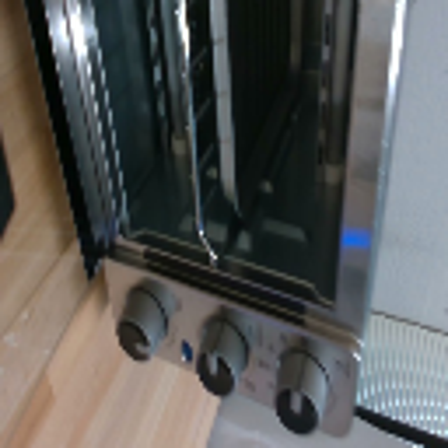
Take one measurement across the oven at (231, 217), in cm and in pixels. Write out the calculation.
Physical span: about 19.9 cm
Edge pixels: (75, 217), (379, 217)
Span in pixels = 379 - 75 = 304 px
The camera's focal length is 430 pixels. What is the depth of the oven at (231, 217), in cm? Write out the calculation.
Depth = focal length * physical span / span in pixels = 430 * 19.9 / 304 = 28.1 cm
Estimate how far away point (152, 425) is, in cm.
49.6
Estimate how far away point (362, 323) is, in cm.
26.9
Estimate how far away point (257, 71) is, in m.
0.340
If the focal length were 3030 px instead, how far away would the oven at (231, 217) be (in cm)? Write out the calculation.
Depth = focal length * physical span / span in pixels = 3030 * 19.9 / 304 = 198.3 cm
